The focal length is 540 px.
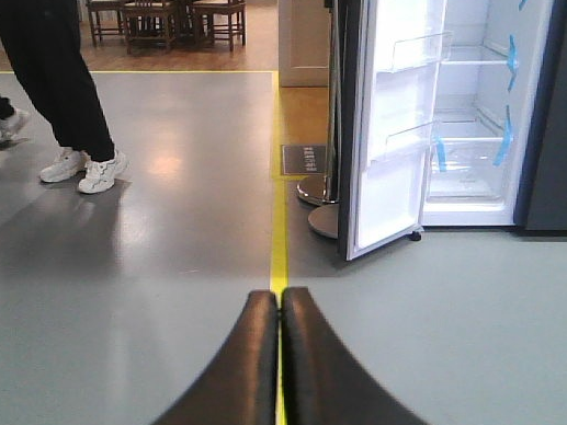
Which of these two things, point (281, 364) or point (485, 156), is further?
point (485, 156)

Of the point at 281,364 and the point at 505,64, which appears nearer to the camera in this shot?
the point at 281,364

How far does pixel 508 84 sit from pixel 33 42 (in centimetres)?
175.8

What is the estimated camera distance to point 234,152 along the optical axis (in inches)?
112.05

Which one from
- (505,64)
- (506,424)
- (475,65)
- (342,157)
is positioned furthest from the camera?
(475,65)

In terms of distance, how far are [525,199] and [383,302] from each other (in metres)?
0.707

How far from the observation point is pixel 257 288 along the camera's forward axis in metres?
1.731

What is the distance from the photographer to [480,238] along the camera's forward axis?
1.994 meters

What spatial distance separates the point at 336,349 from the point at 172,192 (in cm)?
237.7

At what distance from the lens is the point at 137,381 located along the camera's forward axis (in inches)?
54.20

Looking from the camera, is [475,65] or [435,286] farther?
[475,65]

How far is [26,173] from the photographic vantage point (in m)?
2.628

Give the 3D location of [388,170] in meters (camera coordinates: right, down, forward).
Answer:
(0.336, -0.134, 1.726)

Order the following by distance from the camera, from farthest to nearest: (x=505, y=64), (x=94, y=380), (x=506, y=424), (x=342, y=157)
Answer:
(x=505, y=64), (x=342, y=157), (x=94, y=380), (x=506, y=424)

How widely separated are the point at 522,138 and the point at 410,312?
778 millimetres

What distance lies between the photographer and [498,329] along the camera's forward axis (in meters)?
1.539

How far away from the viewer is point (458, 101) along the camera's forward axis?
2282mm

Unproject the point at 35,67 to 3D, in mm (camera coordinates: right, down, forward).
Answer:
(-974, -572, 2112)

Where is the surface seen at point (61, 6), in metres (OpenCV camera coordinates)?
(-0.825, -0.771, 1.996)

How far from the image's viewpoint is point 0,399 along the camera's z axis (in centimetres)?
133.1

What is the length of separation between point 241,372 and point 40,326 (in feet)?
5.498

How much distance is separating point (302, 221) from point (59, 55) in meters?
1.134

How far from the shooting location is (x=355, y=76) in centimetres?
150.3
